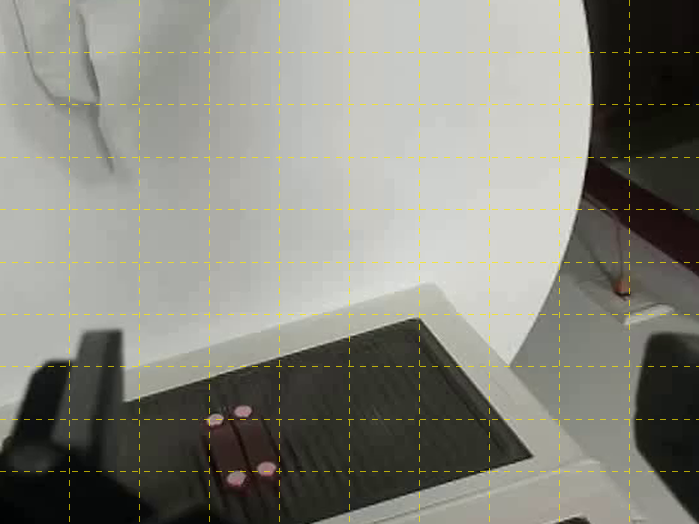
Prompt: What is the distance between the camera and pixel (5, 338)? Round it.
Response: about 30 in

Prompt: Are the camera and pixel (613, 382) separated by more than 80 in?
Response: no

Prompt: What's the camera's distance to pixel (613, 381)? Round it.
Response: about 45 in

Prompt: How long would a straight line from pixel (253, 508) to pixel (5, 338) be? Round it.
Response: about 10 in

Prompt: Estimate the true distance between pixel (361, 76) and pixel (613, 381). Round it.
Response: about 22 in

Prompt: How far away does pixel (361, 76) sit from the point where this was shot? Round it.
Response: about 30 in

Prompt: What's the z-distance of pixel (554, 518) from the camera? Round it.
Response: about 25 in

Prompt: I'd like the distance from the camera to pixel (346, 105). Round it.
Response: about 30 in

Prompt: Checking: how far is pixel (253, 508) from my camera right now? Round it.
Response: about 28 in

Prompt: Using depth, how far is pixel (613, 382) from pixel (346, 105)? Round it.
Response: about 21 in

